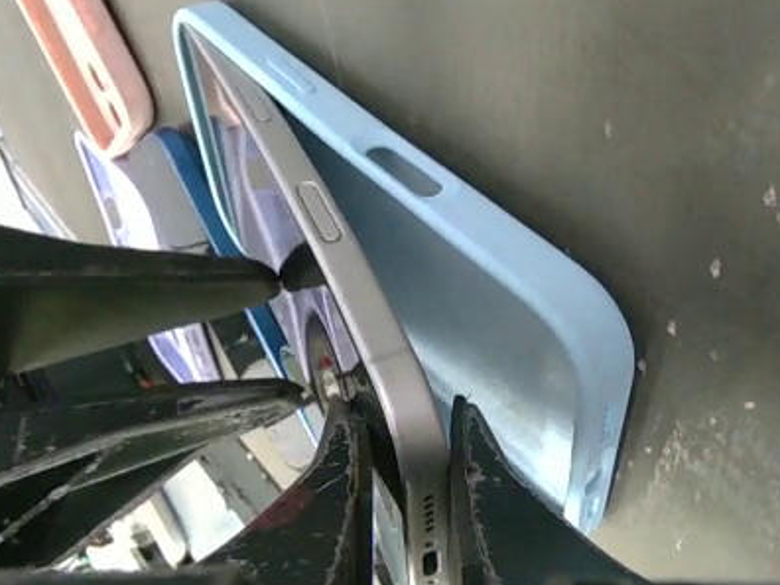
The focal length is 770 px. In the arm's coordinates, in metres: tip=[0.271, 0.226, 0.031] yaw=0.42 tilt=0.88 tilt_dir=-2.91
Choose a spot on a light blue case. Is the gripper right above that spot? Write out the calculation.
Light blue case: at (513, 327)
Where the gripper would land: (482, 382)
Error right in the picture: about 0.010 m
Error up in the picture: about 0.024 m
Picture right, in the arm's axes = (cos(yaw), sin(yaw)) = (cos(0.42), sin(0.42)) = (0.913, 0.408)
Picture up, in the arm's axes = (-sin(yaw), cos(yaw)) = (-0.408, 0.913)
Move = error right * picture right + error up * picture up = 0.010 * (0.913, 0.408) + 0.024 * (-0.408, 0.913) = (-0.001, 0.026) m
Goal = tip + move = (0.271, 0.226) + (-0.001, 0.026) = (0.270, 0.252) m
Distance to move = sqrt((-0.001)^2 + 0.026^2) = 0.026 m
Lined up (within 0.02 m)? 0.026 >= 0.02, so no
